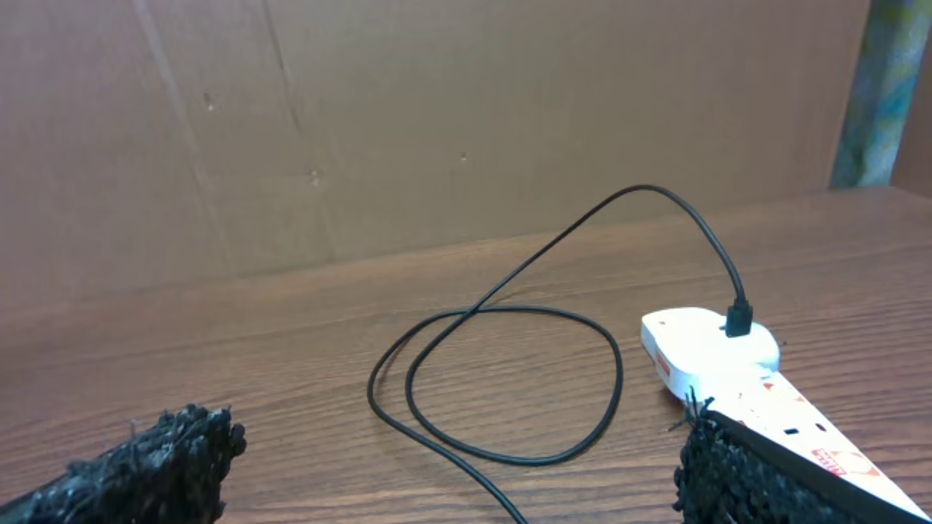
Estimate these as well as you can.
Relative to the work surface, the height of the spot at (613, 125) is 0.127 meters.
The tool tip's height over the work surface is 0.189 meters.
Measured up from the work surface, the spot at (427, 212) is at 0.053 meters.
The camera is 0.261 meters above the work surface.
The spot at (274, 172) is 0.139 meters above the work surface.
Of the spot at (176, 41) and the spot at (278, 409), the spot at (278, 409) is lower.
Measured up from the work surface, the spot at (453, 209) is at 0.052 meters.
